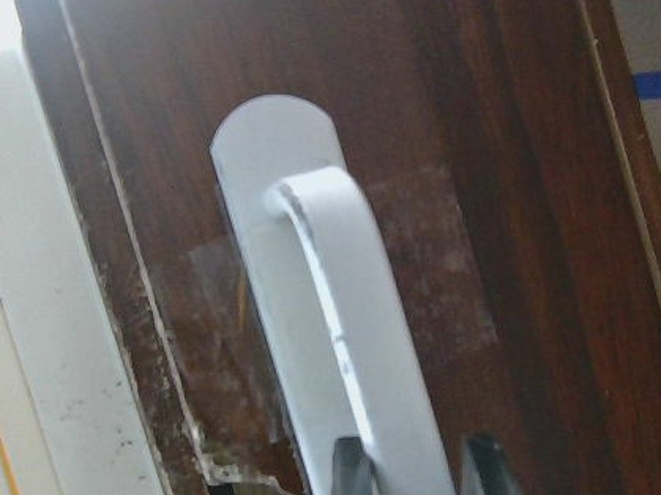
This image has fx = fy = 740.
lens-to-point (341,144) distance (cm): 18
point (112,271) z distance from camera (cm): 23
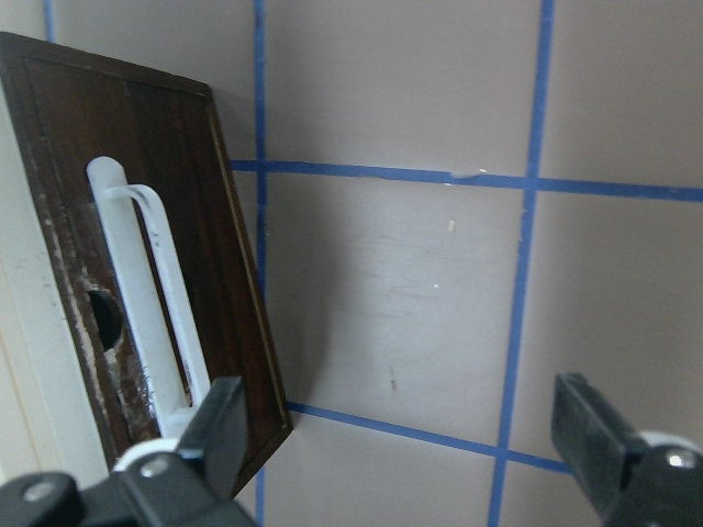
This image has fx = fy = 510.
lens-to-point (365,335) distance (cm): 47
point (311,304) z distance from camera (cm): 48
